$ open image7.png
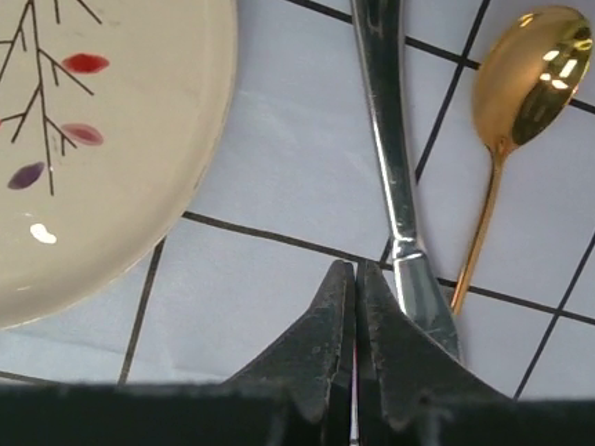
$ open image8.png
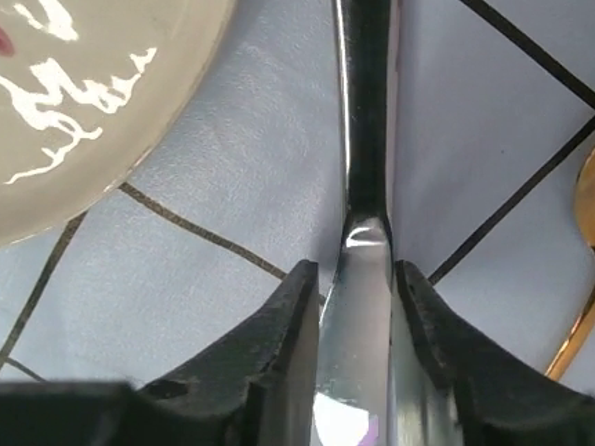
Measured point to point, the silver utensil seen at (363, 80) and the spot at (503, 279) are 64 millimetres apart.
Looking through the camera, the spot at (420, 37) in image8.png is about 120 millimetres away.
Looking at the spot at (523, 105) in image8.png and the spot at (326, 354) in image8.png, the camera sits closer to the spot at (523, 105) in image8.png.
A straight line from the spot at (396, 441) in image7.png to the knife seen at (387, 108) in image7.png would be 177 millimetres long.
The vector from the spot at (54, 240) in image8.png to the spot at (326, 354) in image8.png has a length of 79 millimetres.
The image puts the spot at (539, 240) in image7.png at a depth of 233 millimetres.
